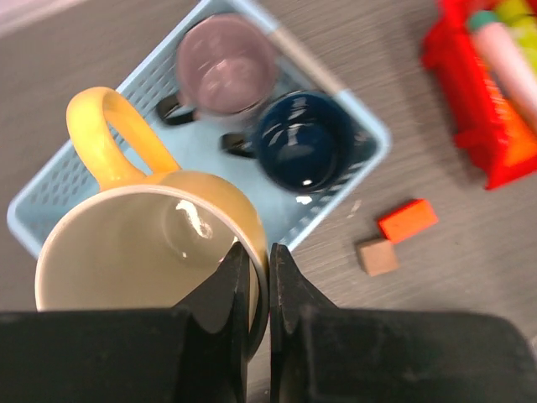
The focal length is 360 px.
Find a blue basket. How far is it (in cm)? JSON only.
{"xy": [62, 185], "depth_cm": 35.5}
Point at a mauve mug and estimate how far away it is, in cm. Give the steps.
Pixel: (227, 69)
Opposite edges: (176, 60), (269, 93)
Size in the image = sqrt((269 - 176)^2 + (93 - 60)^2) = 99 px
Physical size ≈ 8.5 cm
Depth = focal length * physical size / size in the image = 360 * 8.5 / 99 = 30.9 cm
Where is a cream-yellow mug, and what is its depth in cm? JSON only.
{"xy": [138, 243], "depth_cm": 17.3}
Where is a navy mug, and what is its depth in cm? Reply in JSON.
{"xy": [301, 140], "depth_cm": 37.6}
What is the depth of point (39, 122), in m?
0.413
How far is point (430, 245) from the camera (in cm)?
38.4
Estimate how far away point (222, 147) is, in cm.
32.6
